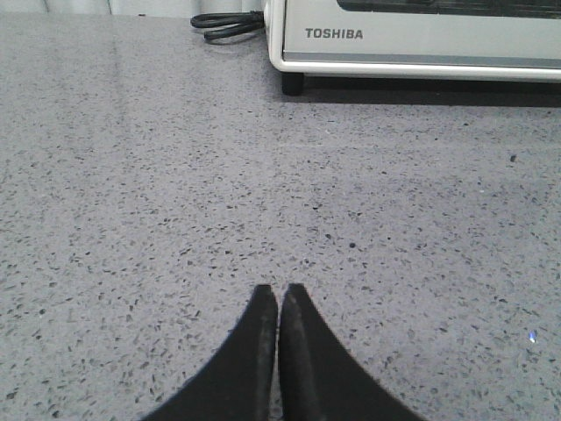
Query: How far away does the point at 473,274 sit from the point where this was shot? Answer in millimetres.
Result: 191 millimetres, roughly.
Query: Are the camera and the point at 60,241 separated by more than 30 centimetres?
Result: No.
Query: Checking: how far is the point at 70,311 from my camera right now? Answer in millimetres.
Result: Roughly 169 millimetres.
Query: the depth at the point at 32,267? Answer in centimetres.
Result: The depth is 18.7 centimetres.
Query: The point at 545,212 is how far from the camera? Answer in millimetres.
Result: The point at 545,212 sits about 226 millimetres away.
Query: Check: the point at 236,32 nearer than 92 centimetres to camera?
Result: Yes.
